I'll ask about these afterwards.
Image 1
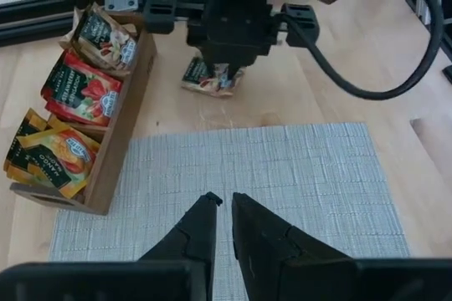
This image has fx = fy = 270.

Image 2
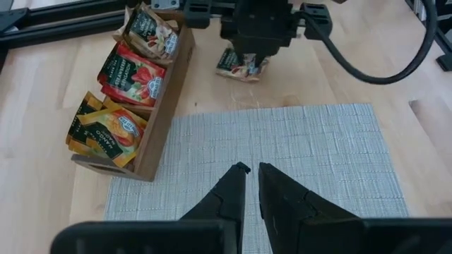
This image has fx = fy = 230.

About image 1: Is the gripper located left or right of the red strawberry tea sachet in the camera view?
right
